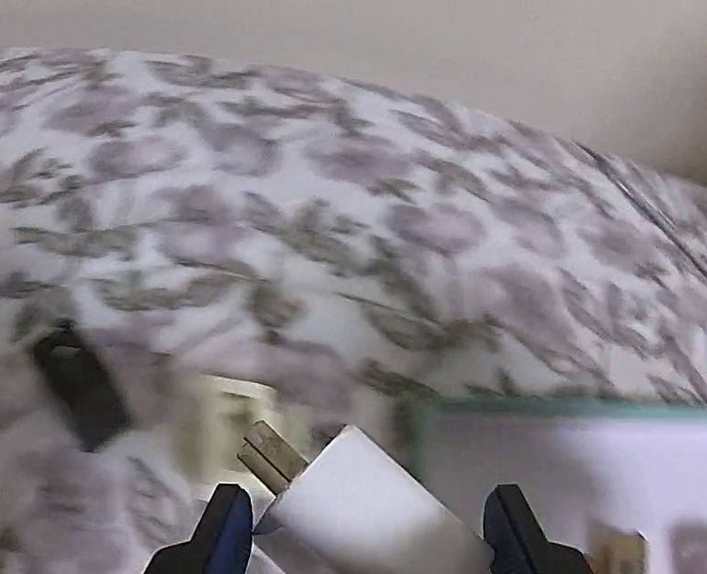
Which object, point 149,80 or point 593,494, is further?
point 149,80

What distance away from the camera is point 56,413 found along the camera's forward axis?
247 mm

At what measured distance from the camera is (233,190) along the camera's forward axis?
14.13 inches

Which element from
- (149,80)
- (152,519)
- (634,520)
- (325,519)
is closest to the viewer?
(325,519)

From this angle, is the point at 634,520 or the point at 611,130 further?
the point at 611,130

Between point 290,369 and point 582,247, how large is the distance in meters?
0.24

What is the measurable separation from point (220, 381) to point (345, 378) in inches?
2.90

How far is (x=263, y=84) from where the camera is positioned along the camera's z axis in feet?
1.44

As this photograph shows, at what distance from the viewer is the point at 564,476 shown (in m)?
0.28

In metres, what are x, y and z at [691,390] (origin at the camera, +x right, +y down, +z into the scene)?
(0.240, 0.068, 0.340)

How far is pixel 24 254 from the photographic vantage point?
0.29m

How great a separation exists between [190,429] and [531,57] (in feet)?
1.36

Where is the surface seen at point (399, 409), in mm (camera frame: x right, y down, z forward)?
(24, 64, 288)

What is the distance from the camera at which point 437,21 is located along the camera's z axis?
435mm

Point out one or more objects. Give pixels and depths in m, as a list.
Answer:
- floral blanket (3, 241): 0.300 m
- teal-rimmed tray (602, 409): 0.282 m
- white plug charger (366, 540): 0.098 m
- black charger (80, 381): 0.210 m

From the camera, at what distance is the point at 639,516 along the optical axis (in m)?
0.27

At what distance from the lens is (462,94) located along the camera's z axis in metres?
0.48

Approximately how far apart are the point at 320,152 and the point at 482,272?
0.14 metres
